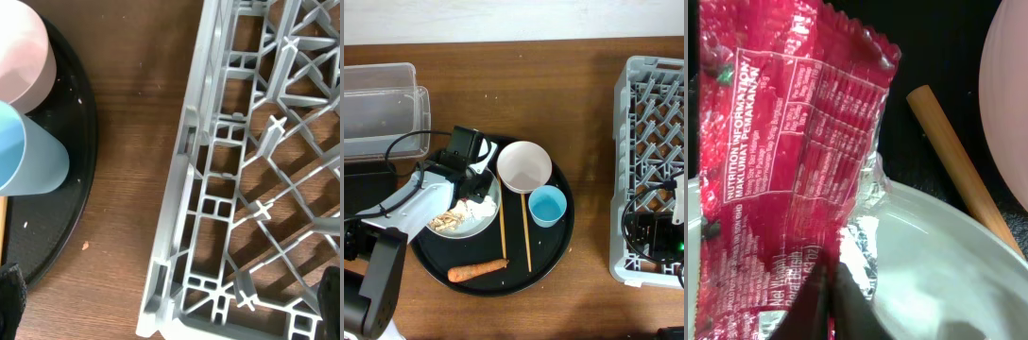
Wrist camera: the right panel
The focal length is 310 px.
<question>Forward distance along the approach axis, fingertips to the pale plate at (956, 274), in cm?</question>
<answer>0.7 cm.</answer>
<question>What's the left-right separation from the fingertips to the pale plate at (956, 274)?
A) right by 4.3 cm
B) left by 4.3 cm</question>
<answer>A)</answer>
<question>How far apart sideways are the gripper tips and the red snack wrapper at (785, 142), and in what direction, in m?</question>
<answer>Left by 0.011 m.</answer>
